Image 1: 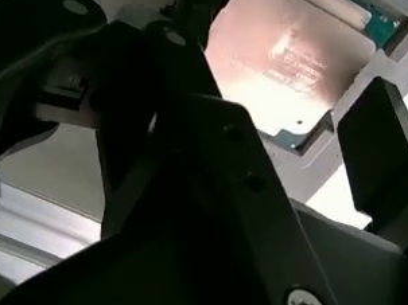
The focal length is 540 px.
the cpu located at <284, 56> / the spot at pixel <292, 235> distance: 8 cm
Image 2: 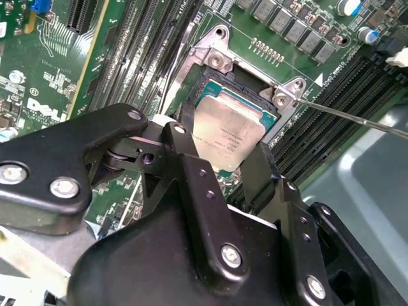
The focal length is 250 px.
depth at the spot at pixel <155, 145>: 10 cm
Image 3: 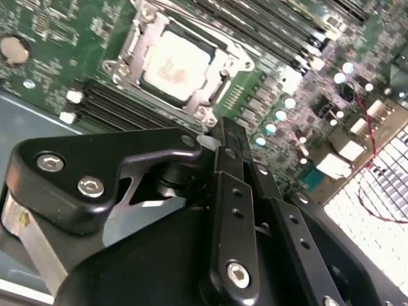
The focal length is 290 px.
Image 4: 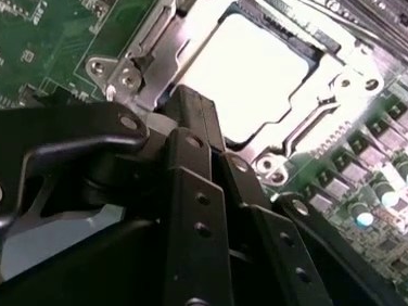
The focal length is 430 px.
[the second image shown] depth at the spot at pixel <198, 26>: 13 cm
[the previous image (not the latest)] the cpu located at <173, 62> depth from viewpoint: 21 cm
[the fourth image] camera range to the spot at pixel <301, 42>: 16 cm
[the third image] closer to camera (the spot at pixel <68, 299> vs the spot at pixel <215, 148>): The spot at pixel <68, 299>
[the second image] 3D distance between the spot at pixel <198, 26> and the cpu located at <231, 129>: 6 cm
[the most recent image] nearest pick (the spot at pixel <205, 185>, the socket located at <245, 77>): The spot at pixel <205, 185>
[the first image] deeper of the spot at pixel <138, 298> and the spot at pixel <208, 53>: The spot at pixel <208, 53>
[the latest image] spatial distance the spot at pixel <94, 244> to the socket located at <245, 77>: 11 cm
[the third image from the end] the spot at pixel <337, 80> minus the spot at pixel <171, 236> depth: 8 cm
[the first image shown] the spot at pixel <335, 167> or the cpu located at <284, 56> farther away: The spot at pixel <335, 167>
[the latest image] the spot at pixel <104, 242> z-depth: 8 cm
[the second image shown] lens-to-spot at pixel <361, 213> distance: 15 cm
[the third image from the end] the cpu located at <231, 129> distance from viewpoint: 15 cm
